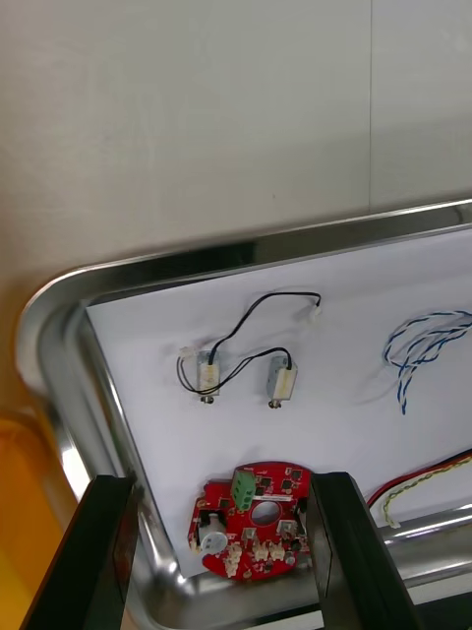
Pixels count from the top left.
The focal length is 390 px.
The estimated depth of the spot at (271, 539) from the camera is 24.7 cm.
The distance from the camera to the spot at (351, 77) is 15.6 cm.
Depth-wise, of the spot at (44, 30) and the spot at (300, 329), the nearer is the spot at (44, 30).
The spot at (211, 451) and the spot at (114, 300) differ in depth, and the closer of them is the spot at (114, 300).
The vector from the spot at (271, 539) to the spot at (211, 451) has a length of 8.1 cm.
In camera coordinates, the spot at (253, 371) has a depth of 20.4 cm.
